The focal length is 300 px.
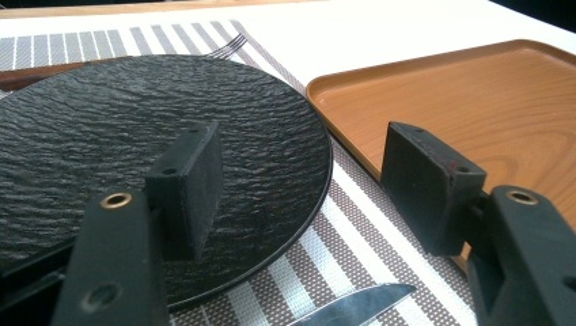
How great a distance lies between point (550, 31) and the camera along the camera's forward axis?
20.30 inches

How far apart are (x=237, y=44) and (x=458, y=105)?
239 mm

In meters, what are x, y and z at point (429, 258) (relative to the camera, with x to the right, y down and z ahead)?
(0.082, 0.055, 0.169)

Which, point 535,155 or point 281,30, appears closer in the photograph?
point 535,155

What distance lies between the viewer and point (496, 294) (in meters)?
0.066

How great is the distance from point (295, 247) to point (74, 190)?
0.137 meters

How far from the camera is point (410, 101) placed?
0.283 meters

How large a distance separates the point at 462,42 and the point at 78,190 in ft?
1.600

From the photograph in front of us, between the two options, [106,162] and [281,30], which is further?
[281,30]

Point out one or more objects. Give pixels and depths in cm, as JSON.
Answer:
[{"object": "woven-looking striped placemat", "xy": [353, 238], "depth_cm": 17.5}]

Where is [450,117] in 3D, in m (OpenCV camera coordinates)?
(0.149, -0.042, 0.270)

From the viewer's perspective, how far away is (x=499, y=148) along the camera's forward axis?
245 mm

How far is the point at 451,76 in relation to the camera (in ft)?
1.085

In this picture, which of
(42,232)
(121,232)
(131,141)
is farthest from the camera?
(131,141)

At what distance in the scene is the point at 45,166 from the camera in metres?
0.184

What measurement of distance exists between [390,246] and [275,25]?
1.051ft

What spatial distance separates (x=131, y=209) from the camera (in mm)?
69

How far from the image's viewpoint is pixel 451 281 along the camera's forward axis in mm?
160
